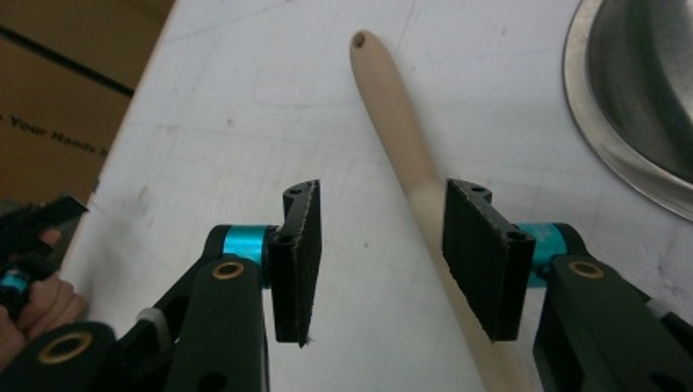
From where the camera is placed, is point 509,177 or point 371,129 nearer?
point 509,177

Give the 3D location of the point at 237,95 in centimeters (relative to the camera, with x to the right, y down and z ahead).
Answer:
(-9.6, -8.7, 31.0)

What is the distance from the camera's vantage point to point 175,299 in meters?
0.07

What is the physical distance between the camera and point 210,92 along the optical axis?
353mm

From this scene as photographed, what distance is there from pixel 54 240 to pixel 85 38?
5.511 ft

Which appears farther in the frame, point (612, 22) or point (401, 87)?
point (401, 87)

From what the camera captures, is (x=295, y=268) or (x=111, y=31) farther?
(x=111, y=31)

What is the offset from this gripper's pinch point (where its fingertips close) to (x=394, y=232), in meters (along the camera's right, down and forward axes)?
(0.014, 0.011, 0.055)

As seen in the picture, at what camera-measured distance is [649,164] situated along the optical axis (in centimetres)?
11.1

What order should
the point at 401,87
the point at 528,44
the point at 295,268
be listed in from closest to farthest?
the point at 295,268 < the point at 528,44 < the point at 401,87

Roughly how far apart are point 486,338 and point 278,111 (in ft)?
0.67

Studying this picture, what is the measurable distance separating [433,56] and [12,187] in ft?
6.58

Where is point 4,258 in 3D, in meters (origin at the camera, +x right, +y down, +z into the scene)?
(-0.306, 0.057, 0.315)

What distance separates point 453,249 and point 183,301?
0.214 feet

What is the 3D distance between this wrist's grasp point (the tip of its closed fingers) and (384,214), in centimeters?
6.2

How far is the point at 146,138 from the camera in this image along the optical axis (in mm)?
440

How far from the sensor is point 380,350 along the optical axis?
0.15 meters

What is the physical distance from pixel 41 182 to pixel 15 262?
5.746ft

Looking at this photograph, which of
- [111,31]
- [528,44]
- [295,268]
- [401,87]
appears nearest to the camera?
[295,268]

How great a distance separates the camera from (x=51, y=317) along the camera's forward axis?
0.34 m

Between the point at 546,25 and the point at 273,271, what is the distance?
0.15 metres

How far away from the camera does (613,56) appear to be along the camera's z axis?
12.5cm

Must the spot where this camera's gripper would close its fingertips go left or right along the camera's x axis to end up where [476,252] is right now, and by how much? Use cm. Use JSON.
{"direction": "right", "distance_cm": 2.1}

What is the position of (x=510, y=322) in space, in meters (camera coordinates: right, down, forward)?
(0.033, 0.026, 0.072)

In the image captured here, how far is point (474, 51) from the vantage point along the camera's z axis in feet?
0.55

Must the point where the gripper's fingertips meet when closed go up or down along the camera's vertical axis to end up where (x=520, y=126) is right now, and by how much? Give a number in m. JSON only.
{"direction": "up", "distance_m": 0.034}

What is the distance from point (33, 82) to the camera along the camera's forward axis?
4.921 ft
